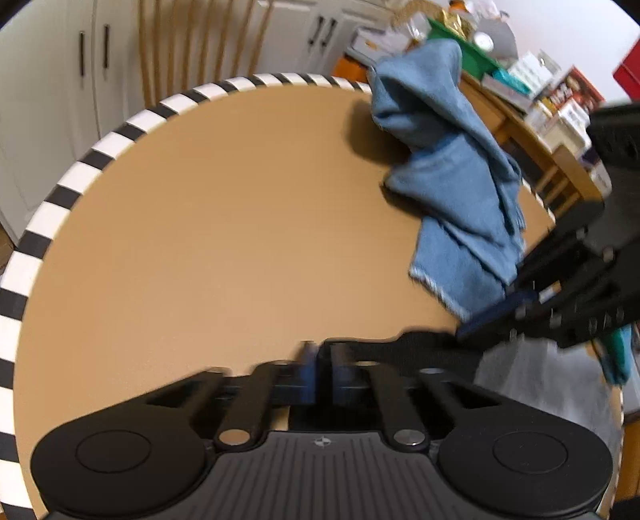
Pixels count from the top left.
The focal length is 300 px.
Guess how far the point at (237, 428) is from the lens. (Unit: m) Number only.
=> 0.061
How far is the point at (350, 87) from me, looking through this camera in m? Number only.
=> 0.391
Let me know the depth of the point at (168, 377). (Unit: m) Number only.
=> 0.137
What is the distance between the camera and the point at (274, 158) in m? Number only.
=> 0.247
